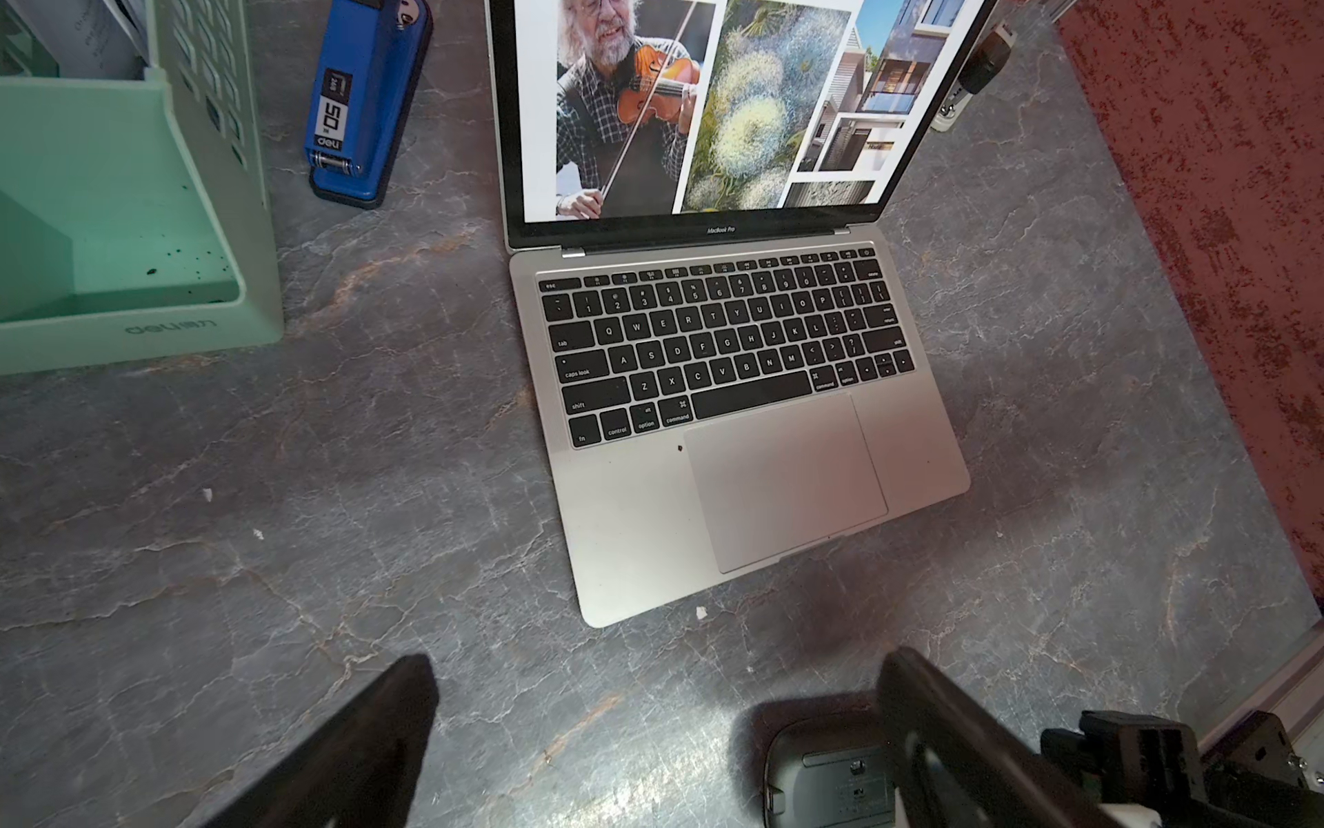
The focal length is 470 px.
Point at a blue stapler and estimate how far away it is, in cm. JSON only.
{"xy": [379, 32], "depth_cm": 25.8}
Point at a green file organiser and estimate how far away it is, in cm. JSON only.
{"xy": [135, 214], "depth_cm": 22.2}
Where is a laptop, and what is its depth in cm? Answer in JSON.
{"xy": [710, 133], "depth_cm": 27.9}
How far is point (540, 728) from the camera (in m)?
0.241
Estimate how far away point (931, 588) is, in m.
0.334
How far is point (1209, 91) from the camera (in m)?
0.508
